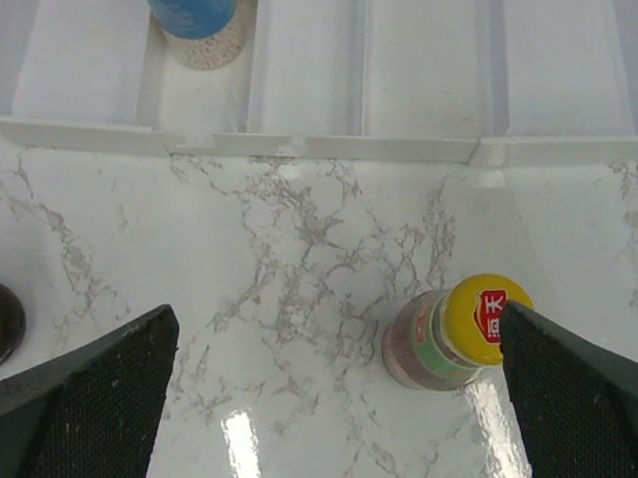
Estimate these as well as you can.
The picture puts the spot at (145, 17) at a depth of 17.6 inches.
Along the camera's viewing axis, the spot at (458, 58) is 16.6 inches out.
The distance from the camera to the spot at (204, 407) is 14.5 inches.
The actual distance between the spot at (204, 407) and the spot at (444, 423) is close to 6.4 inches.
In camera coordinates, the spot at (561, 218) has a depth of 15.4 inches.
From where the picture was taken, the spot at (77, 298) is about 15.4 inches away.
Relative to the camera, the spot at (619, 64) sits at a depth of 16.4 inches.
